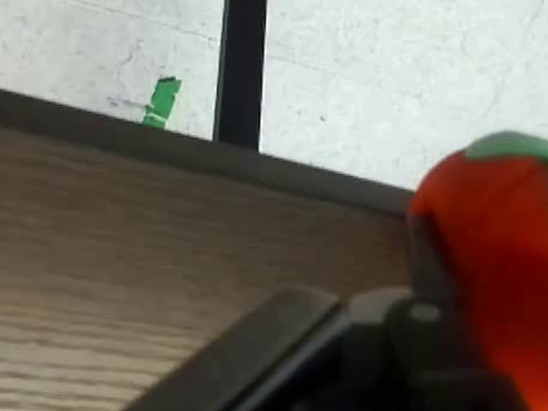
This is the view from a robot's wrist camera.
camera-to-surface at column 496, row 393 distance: 9.9 cm
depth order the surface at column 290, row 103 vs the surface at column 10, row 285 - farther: The surface at column 290, row 103
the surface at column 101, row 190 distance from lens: 16.9 cm
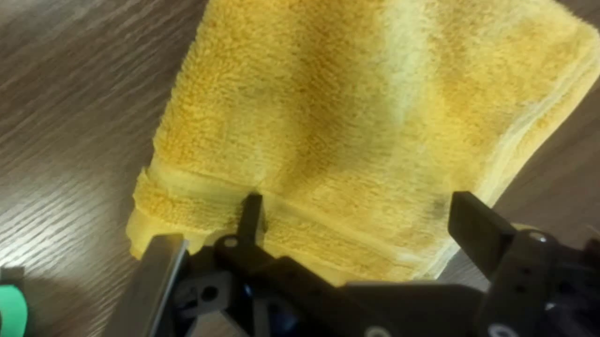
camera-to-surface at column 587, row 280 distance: 9.8 cm
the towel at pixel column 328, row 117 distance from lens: 14.1 cm
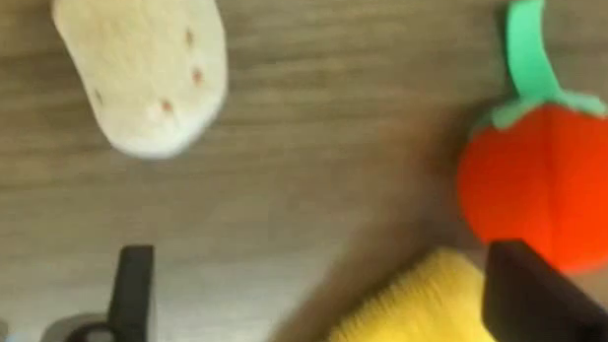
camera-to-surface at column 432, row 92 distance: 22.6 cm
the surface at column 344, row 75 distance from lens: 21.4 cm
